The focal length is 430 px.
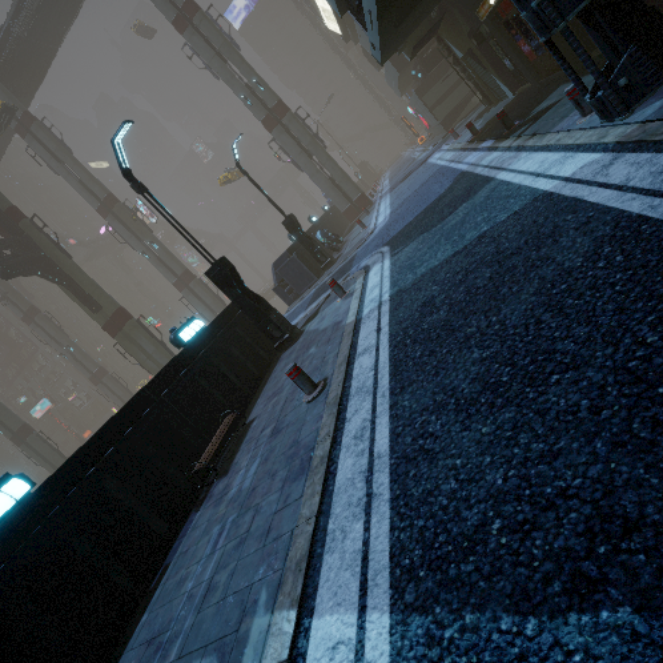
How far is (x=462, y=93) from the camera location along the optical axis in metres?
29.2

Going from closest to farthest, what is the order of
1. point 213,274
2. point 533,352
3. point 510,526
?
point 510,526, point 533,352, point 213,274

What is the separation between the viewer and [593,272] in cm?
379

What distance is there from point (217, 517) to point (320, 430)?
1950mm

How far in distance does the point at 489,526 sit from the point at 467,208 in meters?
7.49

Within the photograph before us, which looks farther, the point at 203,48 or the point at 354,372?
the point at 203,48

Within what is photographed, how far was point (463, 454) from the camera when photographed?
3.12 metres

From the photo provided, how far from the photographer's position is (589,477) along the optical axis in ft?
7.56

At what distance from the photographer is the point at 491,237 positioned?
20.9ft

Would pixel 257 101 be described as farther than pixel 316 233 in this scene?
Yes

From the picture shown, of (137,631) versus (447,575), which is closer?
(447,575)

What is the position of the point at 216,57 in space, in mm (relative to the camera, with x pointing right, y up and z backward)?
(-8411, 19682, -30548)

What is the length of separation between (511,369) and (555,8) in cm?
500

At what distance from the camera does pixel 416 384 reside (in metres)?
4.52

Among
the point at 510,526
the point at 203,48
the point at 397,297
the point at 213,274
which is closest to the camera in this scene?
the point at 510,526

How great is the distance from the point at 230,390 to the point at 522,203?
22.0ft

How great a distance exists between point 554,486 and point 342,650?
1.56 metres

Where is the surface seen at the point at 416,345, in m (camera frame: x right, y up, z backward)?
(1.01, -0.18, -5.32)

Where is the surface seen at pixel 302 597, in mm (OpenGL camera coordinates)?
(-225, -2002, -3152)

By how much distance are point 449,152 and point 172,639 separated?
20.5 m

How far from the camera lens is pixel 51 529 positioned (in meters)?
4.97

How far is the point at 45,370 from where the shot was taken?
67.5m

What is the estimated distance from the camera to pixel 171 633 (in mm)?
4126
